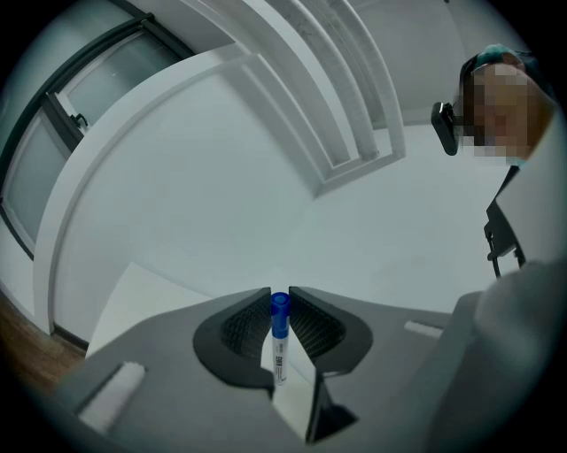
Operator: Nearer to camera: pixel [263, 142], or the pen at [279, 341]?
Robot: the pen at [279, 341]
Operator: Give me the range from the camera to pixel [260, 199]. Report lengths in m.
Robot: 0.651 m
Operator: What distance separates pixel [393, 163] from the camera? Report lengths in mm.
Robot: 690 mm
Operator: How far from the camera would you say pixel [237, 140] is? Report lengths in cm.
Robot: 52.5 cm
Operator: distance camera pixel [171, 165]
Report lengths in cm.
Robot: 38.3 cm
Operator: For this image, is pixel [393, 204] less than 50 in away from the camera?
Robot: yes
